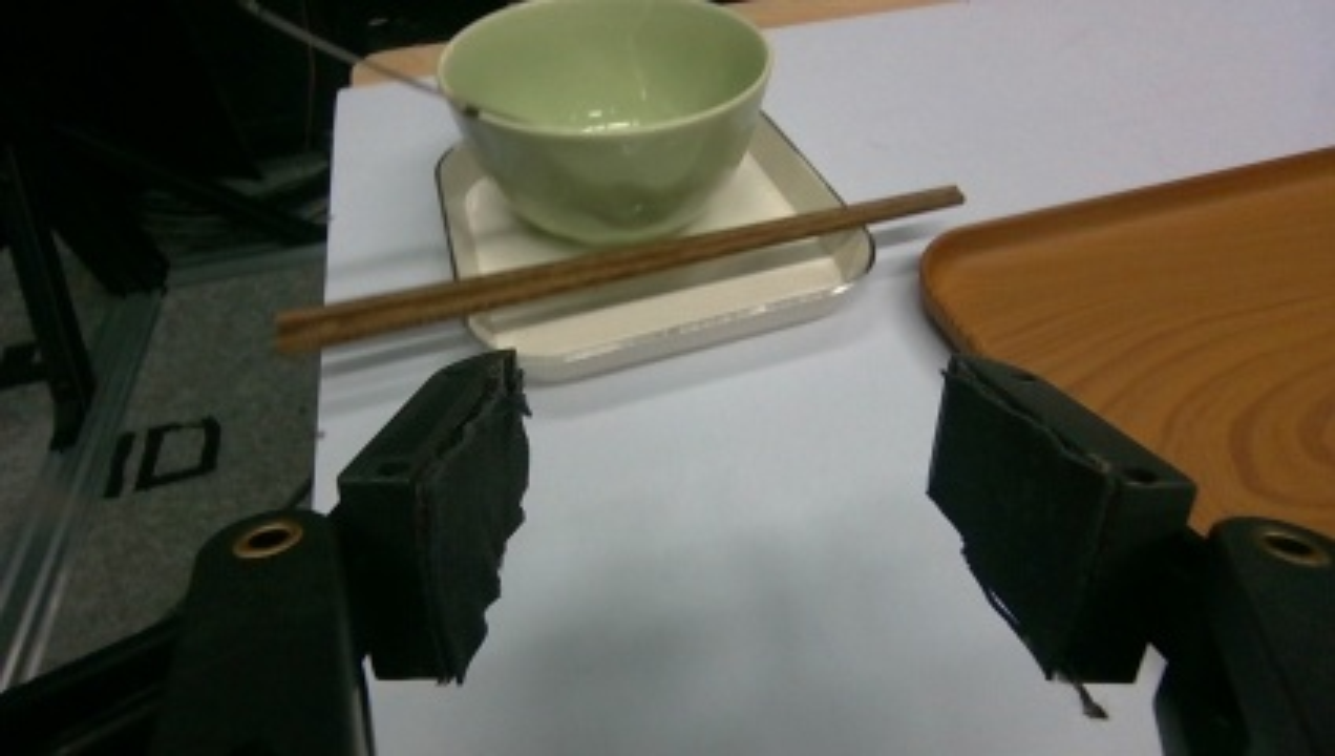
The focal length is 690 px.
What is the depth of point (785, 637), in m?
0.17
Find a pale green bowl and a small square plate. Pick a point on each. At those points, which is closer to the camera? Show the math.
Pale green bowl: at (606, 89), depth: about 30.4 cm
Small square plate: at (795, 266), depth: about 26.8 cm
Comparison: 26.8 < 30.4
Answer: small square plate
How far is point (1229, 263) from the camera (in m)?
0.26
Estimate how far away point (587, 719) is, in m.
0.16
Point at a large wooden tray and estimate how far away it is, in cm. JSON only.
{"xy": [1150, 291], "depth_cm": 25.1}
